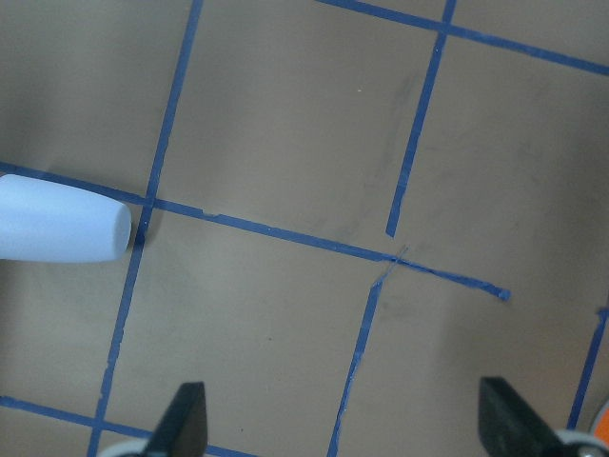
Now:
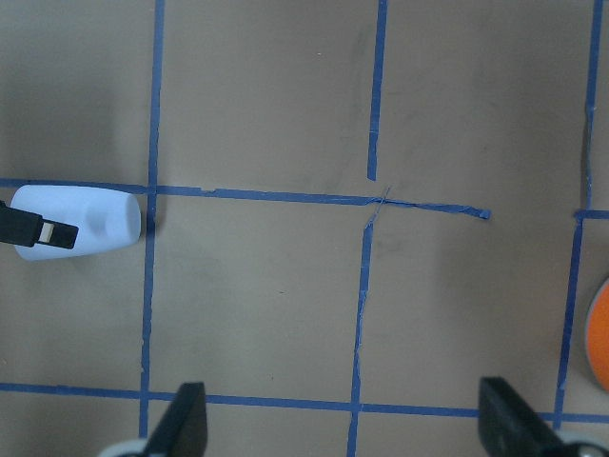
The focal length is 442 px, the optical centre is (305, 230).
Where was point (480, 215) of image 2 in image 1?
[498, 295]
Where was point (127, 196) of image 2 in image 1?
[120, 207]
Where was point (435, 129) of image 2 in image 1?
[467, 194]
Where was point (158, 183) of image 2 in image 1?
[157, 196]
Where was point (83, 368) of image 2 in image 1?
[35, 383]
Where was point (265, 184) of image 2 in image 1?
[274, 219]
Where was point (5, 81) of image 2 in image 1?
[10, 54]
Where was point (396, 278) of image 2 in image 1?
[396, 346]
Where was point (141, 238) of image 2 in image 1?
[127, 252]
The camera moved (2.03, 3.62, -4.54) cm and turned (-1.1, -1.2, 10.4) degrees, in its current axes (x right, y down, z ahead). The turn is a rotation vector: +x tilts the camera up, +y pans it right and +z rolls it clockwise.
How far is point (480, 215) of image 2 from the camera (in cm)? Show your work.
Match in image 1: (498, 295)
Lens distortion: small
With the camera's turn undone = (498, 295) rotated by (1.1, 1.2, -10.4) degrees = (517, 250)
Shift in x = 517 - 480 = 37 px
Pixels from centre = 517 - 305 = 212 px
Depth = (focal length * move right - pixels from centre * move ahead) / shift = (442 * 2.03 - 212 * (-4.54)) / 37 = (897.26 - (-962.48)) / 37 = 1859.74 / 37 = 50.3 cm
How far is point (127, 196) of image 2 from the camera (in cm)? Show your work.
Match in image 1: (120, 207)
Lens distortion: small
With the camera's turn undone = (120, 207) rotated by (1.1, 1.2, -10.4) degrees = (129, 231)
Shift in y = 231 - 196 = 35 px
Pixels from centre = 231 - 230 = 1 px
Depth = (focal length * move down - pixels from centre * move ahead) / shift = (442 * 3.62 - 1 * (-4.54)) / 35 = (1600.04 - (-4.54)) / 35 = 1604.58 / 35 = 45.8 cm
